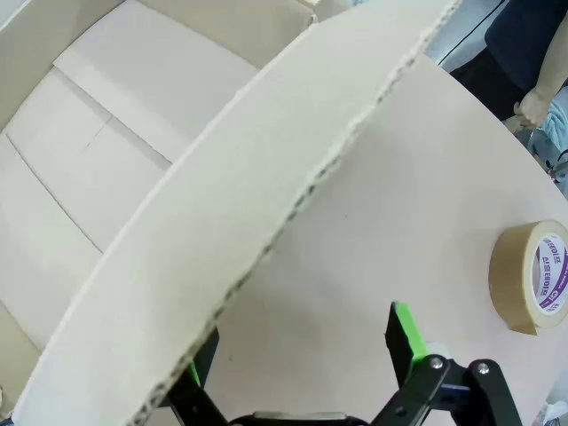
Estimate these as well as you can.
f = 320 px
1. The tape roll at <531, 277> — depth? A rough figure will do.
228 millimetres
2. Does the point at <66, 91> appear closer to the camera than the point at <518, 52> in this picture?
yes
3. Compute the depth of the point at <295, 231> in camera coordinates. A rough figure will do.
262 millimetres
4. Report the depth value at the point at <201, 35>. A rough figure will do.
281 millimetres
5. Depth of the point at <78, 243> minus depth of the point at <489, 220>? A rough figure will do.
-48 millimetres
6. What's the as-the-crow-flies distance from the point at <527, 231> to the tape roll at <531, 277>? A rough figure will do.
46 millimetres
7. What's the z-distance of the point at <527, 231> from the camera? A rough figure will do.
243 millimetres
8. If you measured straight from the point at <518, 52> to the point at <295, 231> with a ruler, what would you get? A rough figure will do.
719 millimetres
